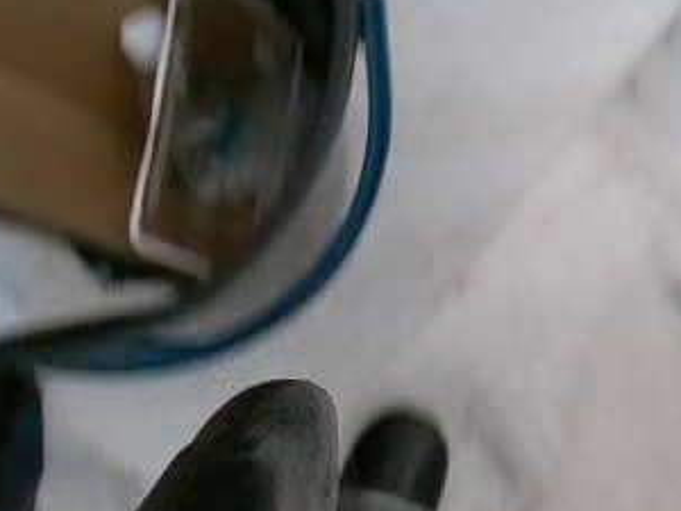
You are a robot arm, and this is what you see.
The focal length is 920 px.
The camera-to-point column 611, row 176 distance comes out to 64cm.
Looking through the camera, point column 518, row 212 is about 65cm away.
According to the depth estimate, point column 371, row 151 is 47cm from the camera.
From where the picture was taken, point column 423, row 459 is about 64cm away.
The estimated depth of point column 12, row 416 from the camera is 64cm.
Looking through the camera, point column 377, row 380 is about 65cm away.
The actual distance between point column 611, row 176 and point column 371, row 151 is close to 25cm.
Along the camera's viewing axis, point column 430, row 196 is 66cm out.
